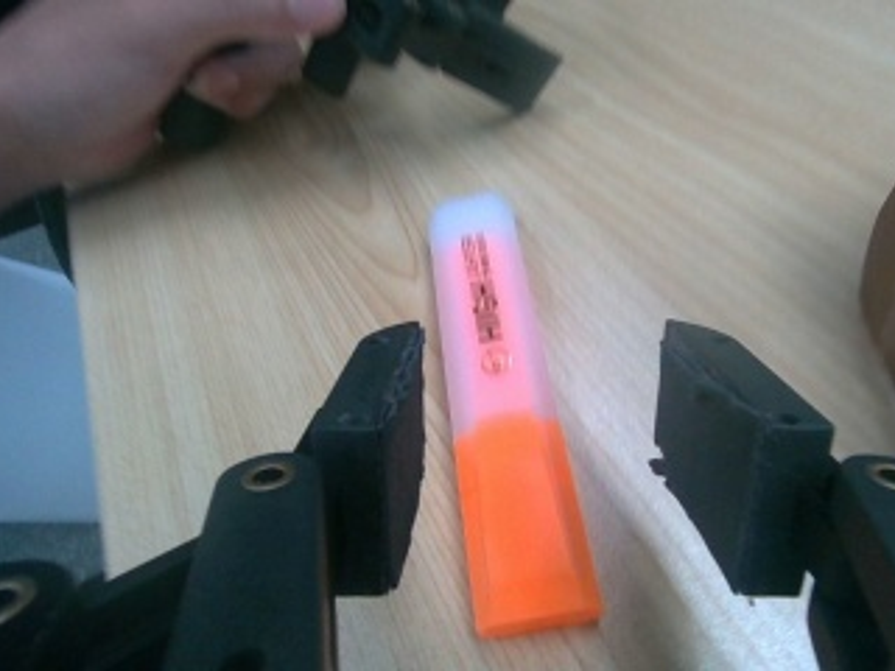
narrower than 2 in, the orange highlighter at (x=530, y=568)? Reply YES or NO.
YES.

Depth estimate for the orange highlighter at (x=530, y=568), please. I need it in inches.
~4.6 in.

